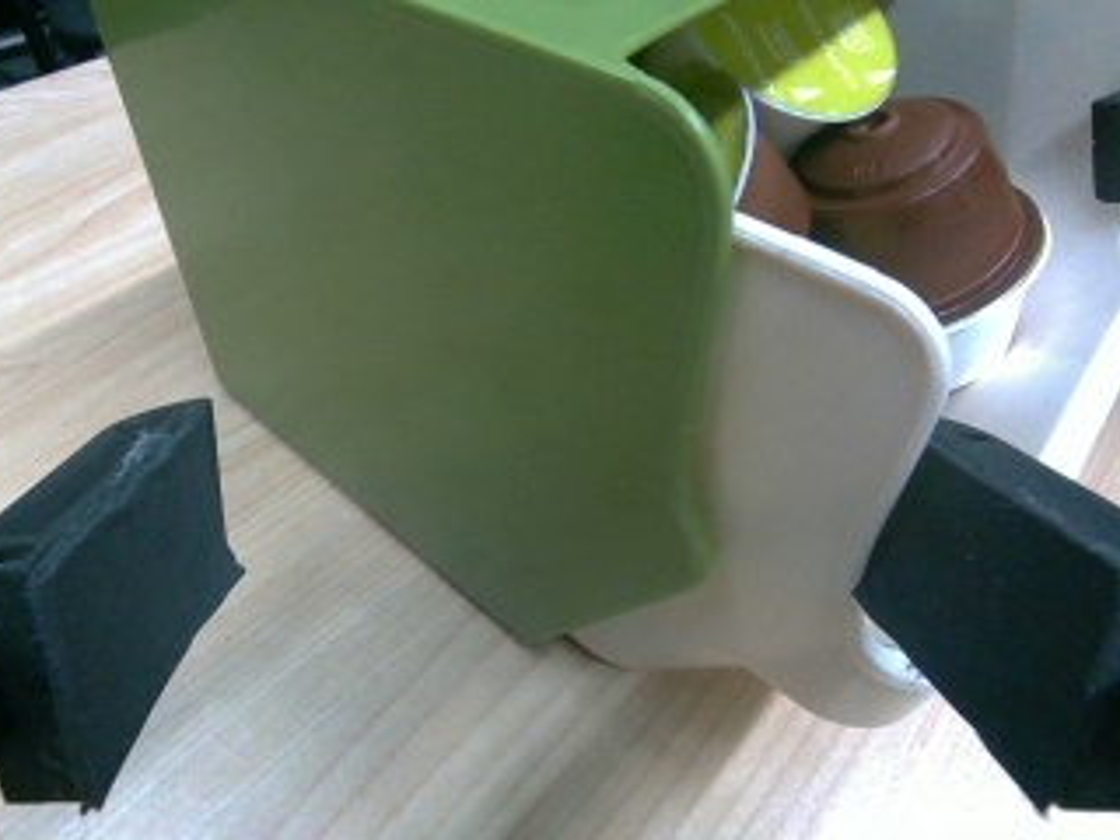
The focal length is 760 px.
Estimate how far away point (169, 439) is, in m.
0.085
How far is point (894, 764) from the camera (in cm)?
15.3
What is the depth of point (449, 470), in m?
0.147
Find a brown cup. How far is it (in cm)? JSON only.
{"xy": [922, 211], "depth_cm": 15.1}
